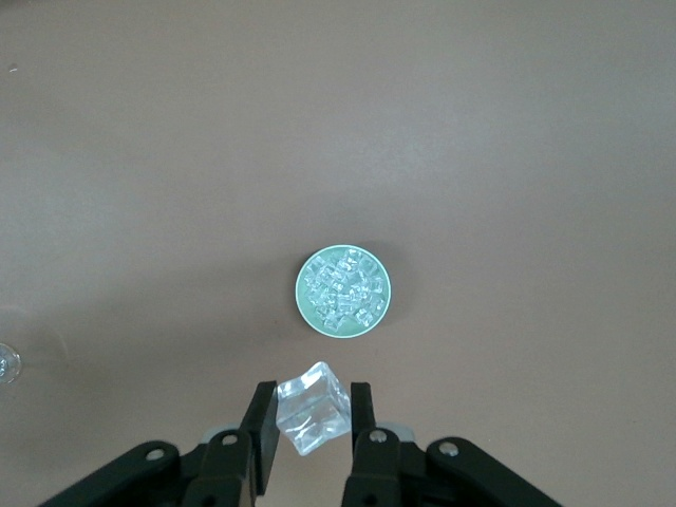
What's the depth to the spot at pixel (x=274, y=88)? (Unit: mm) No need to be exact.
593

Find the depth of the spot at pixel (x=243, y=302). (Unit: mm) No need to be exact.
635

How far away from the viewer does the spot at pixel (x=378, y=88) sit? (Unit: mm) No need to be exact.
592

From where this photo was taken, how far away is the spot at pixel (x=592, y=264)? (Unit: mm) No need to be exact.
624

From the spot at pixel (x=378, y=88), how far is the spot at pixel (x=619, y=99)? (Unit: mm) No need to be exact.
353

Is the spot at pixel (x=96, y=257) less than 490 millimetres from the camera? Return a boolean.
False

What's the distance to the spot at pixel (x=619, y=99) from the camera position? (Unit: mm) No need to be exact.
592

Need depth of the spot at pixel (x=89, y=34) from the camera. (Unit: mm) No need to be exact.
584

